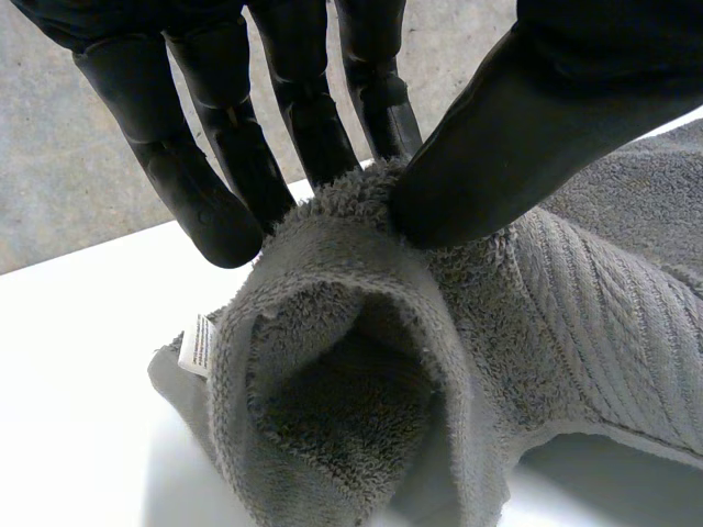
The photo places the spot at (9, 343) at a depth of 13.7 inches.
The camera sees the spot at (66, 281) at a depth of 17.9 inches.
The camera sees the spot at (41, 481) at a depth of 8.0 inches.
